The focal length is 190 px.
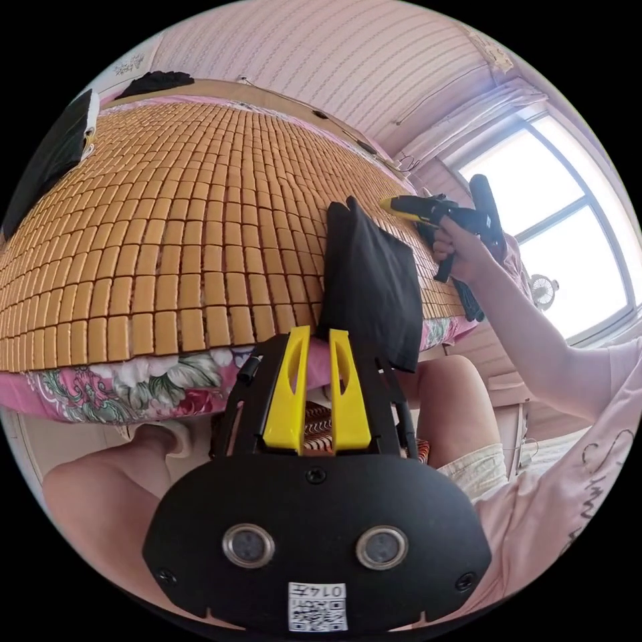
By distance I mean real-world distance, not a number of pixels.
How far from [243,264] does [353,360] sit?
0.658 feet

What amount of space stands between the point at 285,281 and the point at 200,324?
0.126 m

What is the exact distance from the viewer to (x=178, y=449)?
0.375m

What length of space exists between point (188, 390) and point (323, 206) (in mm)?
420

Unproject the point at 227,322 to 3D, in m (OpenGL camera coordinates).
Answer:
(-0.106, 0.004, -0.188)

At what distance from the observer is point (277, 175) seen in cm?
32.9

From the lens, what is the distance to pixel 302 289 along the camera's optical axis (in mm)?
261

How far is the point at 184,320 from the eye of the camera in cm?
16.2

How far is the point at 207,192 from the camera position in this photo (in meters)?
0.218

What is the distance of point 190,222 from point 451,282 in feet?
3.027

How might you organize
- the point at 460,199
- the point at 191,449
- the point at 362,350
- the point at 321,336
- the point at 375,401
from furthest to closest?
the point at 460,199 > the point at 191,449 > the point at 321,336 > the point at 362,350 > the point at 375,401

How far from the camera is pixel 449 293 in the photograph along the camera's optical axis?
2.140 ft

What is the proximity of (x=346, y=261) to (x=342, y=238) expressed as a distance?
0.057 m

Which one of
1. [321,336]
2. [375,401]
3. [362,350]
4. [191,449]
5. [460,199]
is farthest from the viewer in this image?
[460,199]

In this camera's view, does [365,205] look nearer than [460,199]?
Yes

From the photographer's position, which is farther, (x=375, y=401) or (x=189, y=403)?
(x=189, y=403)

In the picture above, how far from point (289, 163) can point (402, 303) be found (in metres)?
0.450

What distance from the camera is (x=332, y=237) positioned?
31.7 cm

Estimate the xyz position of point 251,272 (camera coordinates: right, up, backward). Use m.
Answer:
(-0.095, 0.069, -0.226)

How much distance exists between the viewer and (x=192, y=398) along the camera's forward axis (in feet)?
0.545

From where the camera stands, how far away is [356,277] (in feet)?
0.945

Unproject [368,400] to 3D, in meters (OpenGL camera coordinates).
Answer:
(0.019, -0.031, -0.075)

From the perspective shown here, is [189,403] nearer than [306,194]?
Yes
